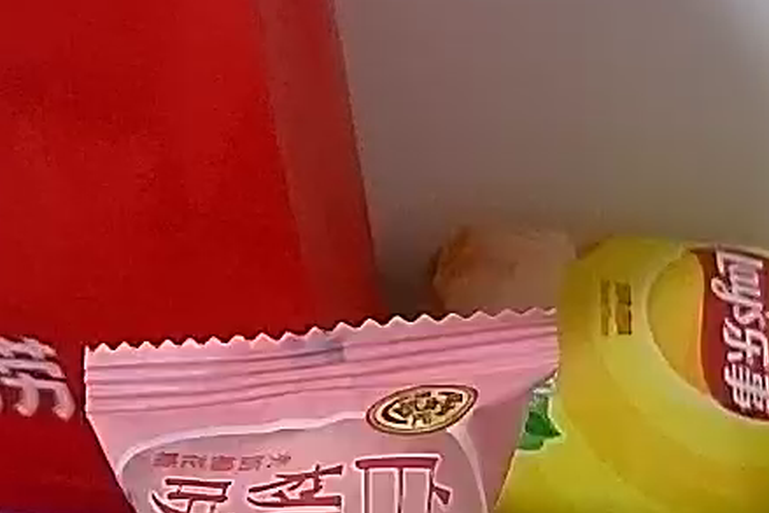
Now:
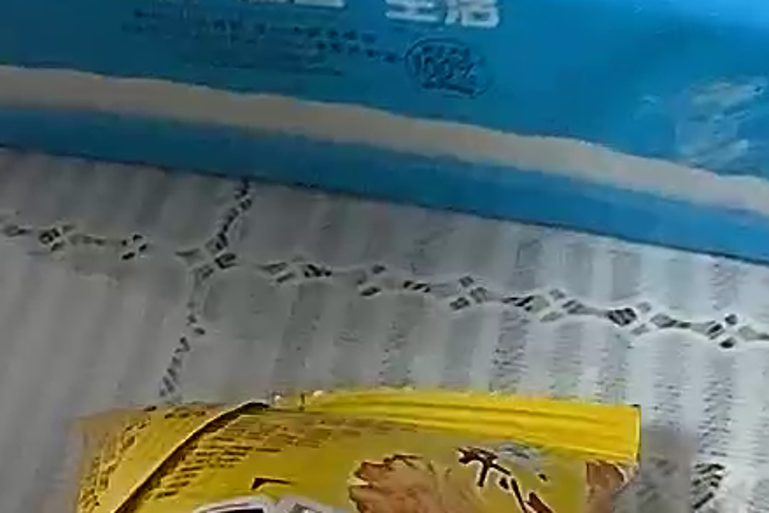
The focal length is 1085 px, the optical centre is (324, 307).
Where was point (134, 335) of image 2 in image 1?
out of view
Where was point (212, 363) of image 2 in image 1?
out of view
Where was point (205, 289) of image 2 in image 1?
out of view
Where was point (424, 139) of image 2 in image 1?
out of view
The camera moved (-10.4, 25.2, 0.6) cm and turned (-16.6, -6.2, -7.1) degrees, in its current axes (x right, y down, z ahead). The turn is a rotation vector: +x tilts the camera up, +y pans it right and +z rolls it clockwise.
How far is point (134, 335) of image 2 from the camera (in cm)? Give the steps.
In image 1: out of view, so can't triangulate
Depth by eye ≈ 16.7 cm
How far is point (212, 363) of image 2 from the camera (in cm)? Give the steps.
In image 1: out of view, so can't triangulate
Depth by eye ≈ 16.3 cm
